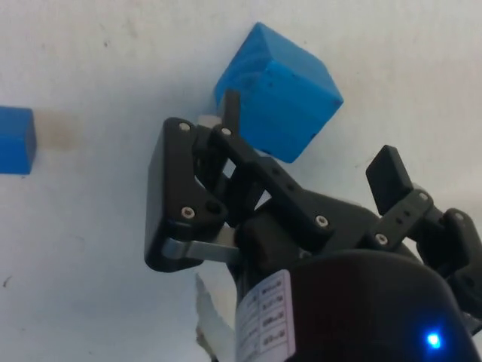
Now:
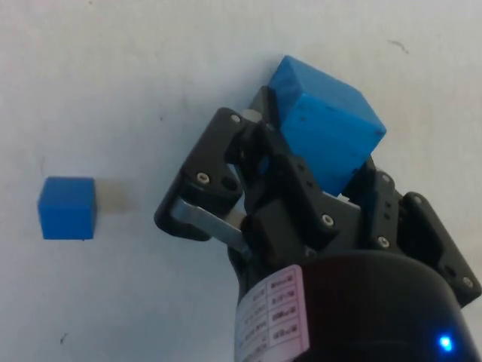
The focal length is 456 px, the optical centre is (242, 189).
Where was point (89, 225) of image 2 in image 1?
[26, 160]
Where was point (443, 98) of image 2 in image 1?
[408, 39]
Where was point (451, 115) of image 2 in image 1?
[415, 58]
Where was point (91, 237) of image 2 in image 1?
[29, 173]
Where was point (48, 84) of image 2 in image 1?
out of view
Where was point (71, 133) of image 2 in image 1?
[4, 55]
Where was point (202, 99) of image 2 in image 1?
[150, 24]
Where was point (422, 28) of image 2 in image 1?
out of view
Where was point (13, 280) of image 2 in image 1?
out of view
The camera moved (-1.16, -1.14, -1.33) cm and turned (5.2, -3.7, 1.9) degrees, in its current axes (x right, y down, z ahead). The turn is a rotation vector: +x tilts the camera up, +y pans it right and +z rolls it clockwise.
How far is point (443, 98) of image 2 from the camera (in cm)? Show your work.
Match in image 1: (408, 39)
Lens distortion: small
With the camera's turn undone = (408, 39) rotated by (-5.2, 3.7, -1.9) degrees = (433, 75)
Disparity in y = 75 − 98 = -23 px
Pixels from centre = 75 − 189 = -114 px
Depth = (focal length × move down − pixels from centre × move ahead) ÷ disparity = (456 × (-1.14) − (-114) × (-1.33)) ÷ (-23) = (-519.84 − 151.62) ÷ (-23) = -671.46 ÷ (-23) = 29.2 cm
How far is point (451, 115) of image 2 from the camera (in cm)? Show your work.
Match in image 1: (415, 58)
Lens distortion: small
With the camera's turn undone = (415, 58) rotated by (-5.2, 3.7, -1.9) degrees = (441, 93)
Disparity in y = 93 − 115 = -22 px
Pixels from centre = 93 − 189 = -96 px
Depth = (focal length × move down − pixels from centre × move ahead) ÷ disparity = (456 × (-1.14) − (-96) × (-1.33)) ÷ (-22) = (-519.84 − 127.68) ÷ (-22) = -647.52 ÷ (-22) = 29.4 cm
